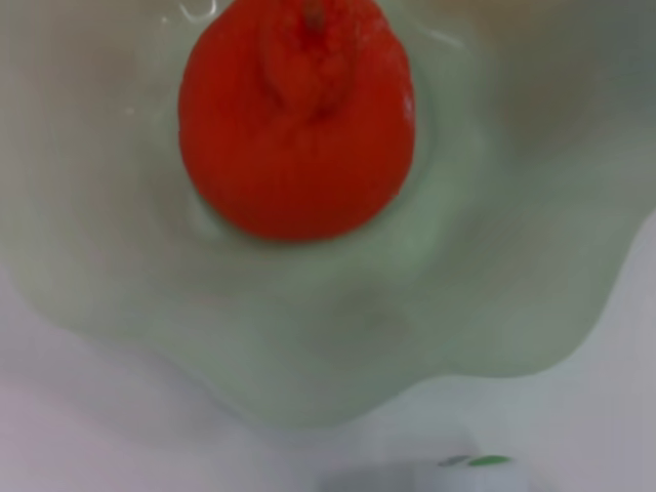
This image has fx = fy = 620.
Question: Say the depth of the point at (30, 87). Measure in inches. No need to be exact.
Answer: Estimated at 8 in.

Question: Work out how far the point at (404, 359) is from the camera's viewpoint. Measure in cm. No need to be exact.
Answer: Depth: 18 cm.

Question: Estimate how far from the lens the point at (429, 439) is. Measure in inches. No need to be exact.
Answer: Approximately 9 in.

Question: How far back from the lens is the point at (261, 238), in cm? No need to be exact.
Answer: I'd estimate 23 cm.

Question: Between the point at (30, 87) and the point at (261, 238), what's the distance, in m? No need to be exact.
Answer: Around 0.09 m, point to point.

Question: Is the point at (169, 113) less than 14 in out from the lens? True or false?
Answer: True.

